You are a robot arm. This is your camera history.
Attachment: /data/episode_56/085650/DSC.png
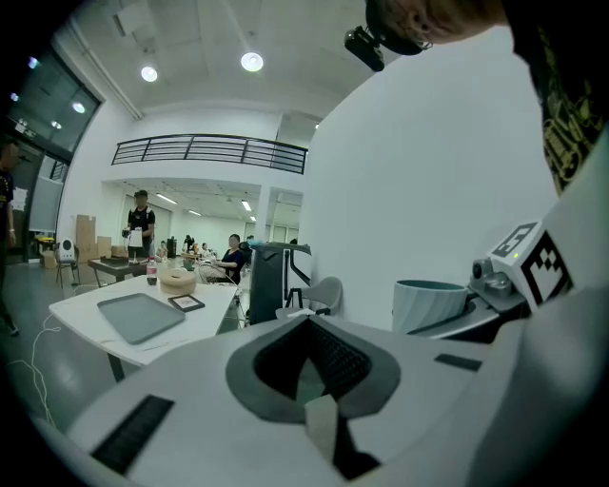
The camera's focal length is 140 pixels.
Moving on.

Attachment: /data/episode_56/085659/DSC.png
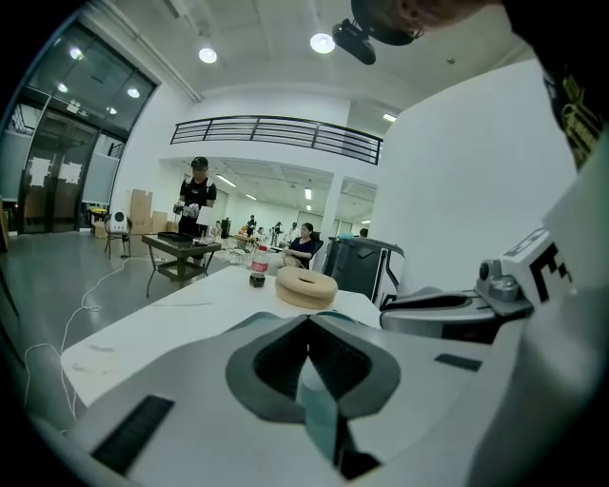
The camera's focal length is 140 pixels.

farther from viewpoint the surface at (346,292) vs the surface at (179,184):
the surface at (179,184)
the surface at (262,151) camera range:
2794 millimetres
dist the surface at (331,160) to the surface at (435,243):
2487 millimetres
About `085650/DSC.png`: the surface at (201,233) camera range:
5777 millimetres
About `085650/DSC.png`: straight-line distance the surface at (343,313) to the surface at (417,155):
1242 millimetres
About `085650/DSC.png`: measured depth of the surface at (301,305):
1410 millimetres
